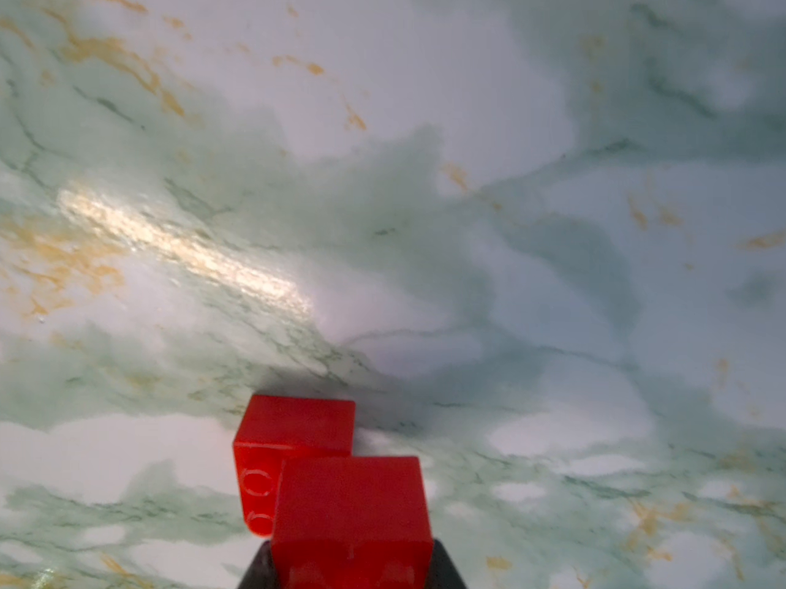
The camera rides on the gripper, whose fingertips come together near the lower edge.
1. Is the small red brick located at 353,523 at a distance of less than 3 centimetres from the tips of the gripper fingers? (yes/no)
yes
